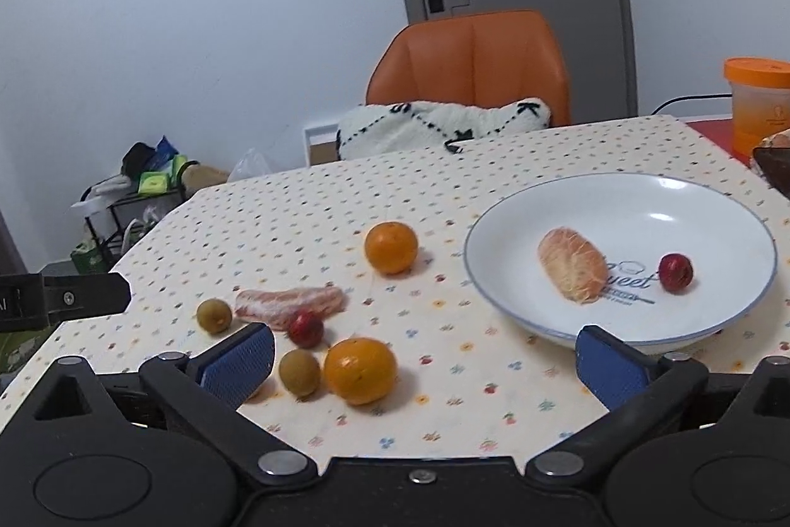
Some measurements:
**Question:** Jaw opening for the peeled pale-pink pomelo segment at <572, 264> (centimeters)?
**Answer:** 3.7 centimeters

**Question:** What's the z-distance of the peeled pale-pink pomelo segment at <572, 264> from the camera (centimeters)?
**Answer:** 29.4 centimeters

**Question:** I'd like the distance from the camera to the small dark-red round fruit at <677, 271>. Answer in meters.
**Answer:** 0.260 meters

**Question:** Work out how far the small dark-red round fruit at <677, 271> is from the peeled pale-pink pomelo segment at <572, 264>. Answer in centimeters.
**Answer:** 6.9 centimeters

